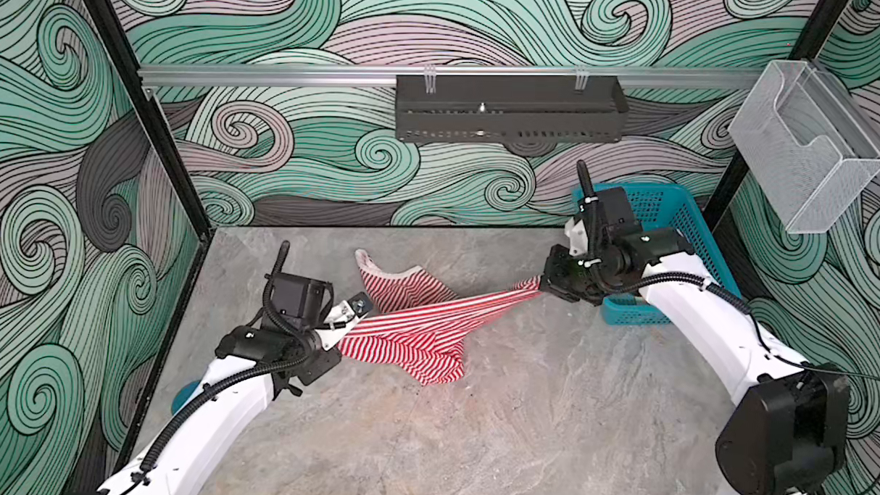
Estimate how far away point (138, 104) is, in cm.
100.1
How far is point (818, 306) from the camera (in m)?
0.92
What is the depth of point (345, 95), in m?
1.02
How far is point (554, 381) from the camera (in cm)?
98.1
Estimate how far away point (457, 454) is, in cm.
89.7
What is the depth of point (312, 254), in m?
1.19
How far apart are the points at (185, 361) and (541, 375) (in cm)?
68.1
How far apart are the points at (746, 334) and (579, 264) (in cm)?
26.5
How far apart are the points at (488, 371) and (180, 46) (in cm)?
81.8
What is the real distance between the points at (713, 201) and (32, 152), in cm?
128.6
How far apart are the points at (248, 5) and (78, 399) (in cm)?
69.9
